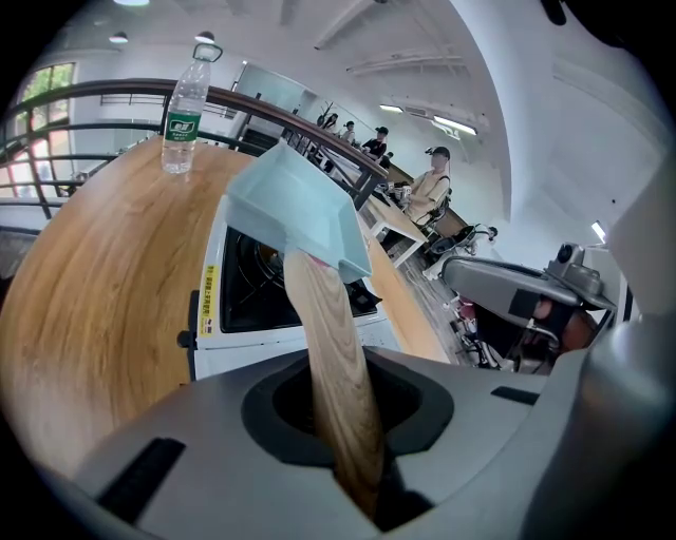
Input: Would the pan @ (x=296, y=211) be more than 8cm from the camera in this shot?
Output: Yes
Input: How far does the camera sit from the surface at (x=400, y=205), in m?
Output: 1.849m
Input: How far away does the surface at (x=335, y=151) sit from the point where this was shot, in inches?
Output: 30.8in
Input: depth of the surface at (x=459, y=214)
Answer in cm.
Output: 327.6cm
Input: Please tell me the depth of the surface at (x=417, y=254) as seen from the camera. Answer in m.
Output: 3.605m
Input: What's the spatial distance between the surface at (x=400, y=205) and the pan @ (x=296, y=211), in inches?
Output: 78.3in
